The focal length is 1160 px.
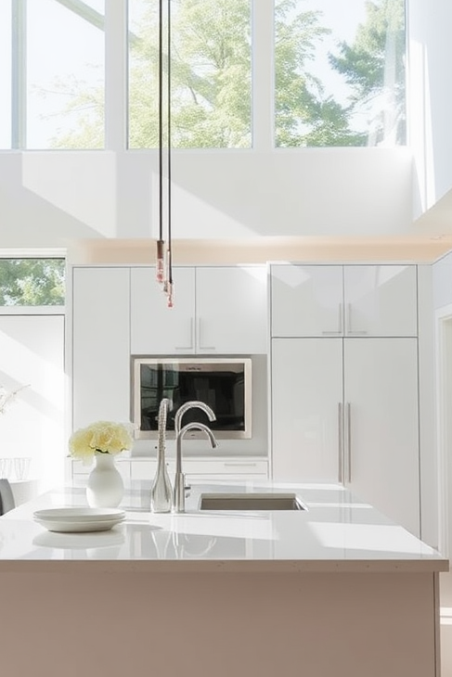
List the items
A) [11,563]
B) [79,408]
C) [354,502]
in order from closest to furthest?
1. [11,563]
2. [354,502]
3. [79,408]

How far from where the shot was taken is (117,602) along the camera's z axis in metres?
3.45

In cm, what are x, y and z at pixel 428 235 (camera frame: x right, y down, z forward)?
(152, -78, 875)

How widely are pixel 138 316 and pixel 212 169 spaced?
127 centimetres

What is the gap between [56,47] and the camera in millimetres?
8882

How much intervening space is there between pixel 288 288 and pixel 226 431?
44.2 inches

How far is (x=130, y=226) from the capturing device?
8.62 metres

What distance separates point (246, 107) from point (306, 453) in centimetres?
269

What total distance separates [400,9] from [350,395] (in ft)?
9.89

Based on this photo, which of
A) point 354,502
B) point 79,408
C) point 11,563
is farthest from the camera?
point 79,408

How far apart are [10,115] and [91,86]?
66 centimetres

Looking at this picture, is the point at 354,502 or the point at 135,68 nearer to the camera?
the point at 354,502

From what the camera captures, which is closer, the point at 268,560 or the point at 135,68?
the point at 268,560

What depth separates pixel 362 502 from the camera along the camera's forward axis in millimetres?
4683

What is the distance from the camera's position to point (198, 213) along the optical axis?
8.64m

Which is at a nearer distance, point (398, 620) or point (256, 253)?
point (398, 620)

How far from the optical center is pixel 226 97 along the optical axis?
29.1 feet

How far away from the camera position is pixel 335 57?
29.3 ft

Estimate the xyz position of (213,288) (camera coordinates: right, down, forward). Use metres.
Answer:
(-0.09, -0.36, 8.43)

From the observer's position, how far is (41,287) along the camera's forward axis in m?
8.86

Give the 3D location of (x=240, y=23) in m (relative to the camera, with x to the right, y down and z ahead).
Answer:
(0.11, -2.44, 8.91)

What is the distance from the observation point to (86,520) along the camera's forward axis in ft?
12.1

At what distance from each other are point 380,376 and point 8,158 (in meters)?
3.21
